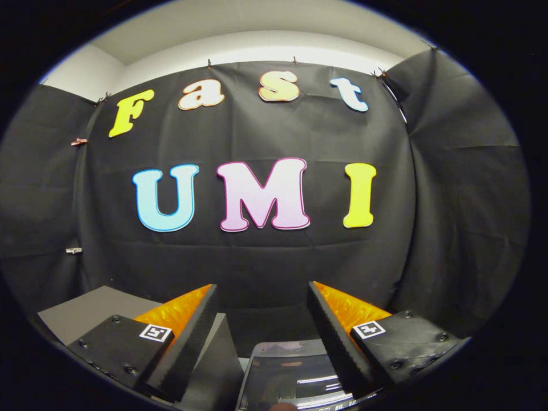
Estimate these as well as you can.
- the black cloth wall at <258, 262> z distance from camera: 76.2 cm
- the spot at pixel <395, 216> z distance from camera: 81.3 cm
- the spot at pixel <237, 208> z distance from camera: 76.4 cm
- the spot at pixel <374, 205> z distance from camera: 80.8 cm
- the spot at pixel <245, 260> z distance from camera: 76.0 cm
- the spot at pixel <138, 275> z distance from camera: 71.0 cm
